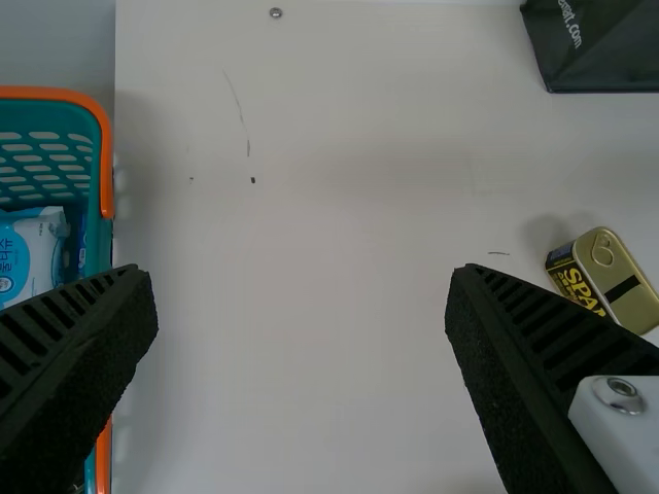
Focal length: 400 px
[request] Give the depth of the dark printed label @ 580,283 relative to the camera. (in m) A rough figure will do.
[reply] around 0.37 m
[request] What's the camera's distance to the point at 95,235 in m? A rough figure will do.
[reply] around 0.30 m
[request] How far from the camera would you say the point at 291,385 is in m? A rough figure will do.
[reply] around 0.34 m
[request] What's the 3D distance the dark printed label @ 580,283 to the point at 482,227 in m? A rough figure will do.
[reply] around 0.10 m
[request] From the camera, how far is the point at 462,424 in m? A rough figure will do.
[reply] around 0.35 m
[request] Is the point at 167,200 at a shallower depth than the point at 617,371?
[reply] no
